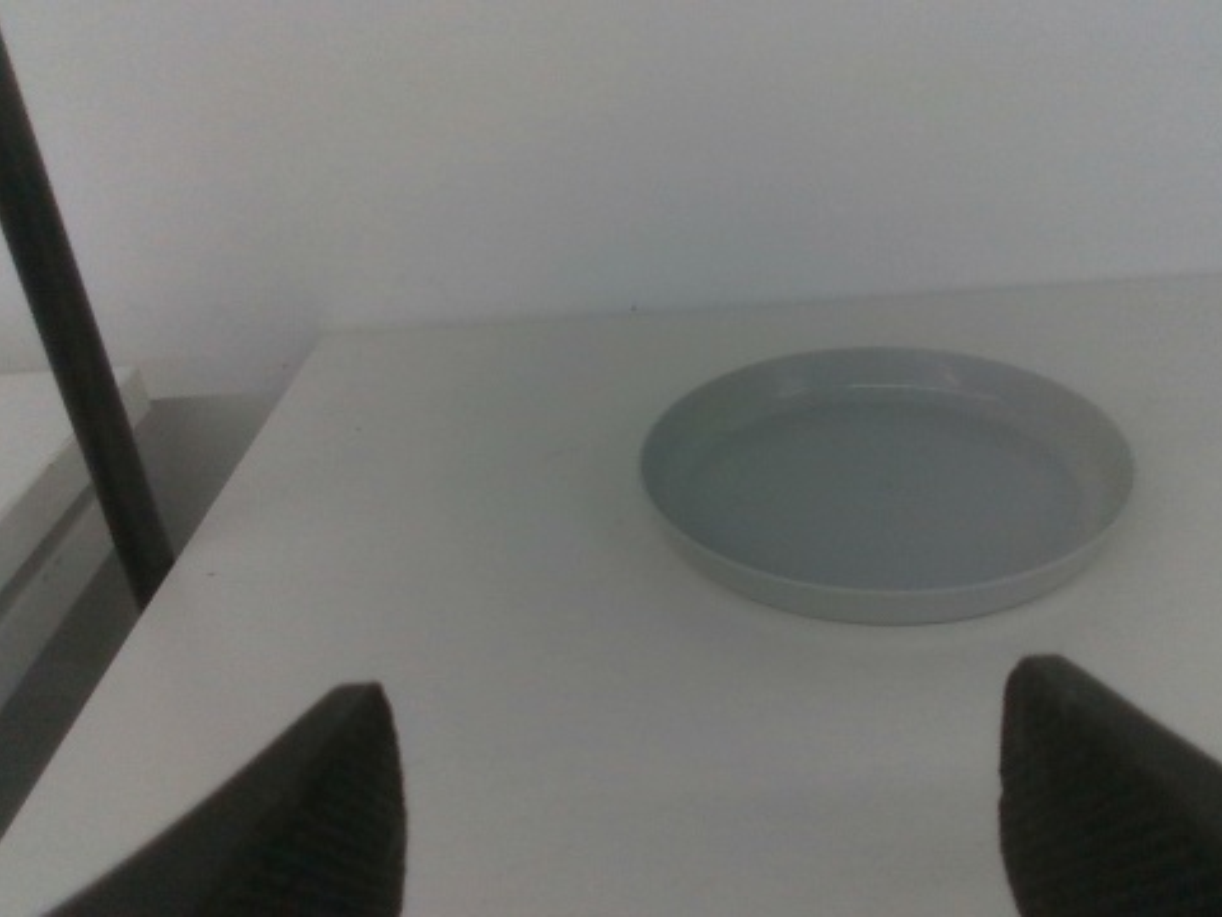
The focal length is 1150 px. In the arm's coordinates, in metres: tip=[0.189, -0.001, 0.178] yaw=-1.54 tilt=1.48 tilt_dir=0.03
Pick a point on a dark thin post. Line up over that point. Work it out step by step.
Dark thin post: at (62, 304)
Going straight down, the gripper lands: below the picture
Offset right in the picture: about -0.214 m
Offset up in the picture: about 0.291 m
Picture right, in the arm's axes = (cos(yaw), sin(yaw)) = (cos(-1.54), sin(-1.54)) = (0.031, -1.000)
Picture up, in the arm's axes = (-sin(yaw), cos(yaw)) = (1.000, 0.031)
Move = offset right * picture right + offset up * picture up = -0.214 * (0.031, -1.000) + 0.291 * (1.000, 0.031) = (0.284, 0.223) m
Goal = tip + move = (0.189, -0.001) + (0.284, 0.223) = (0.473, 0.222) m
Distance to move = sqrt(0.284^2 + 0.223^2) = 0.361 m
Lined up before moving (within 0.02 m)? 0.361 >= 0.02, so no
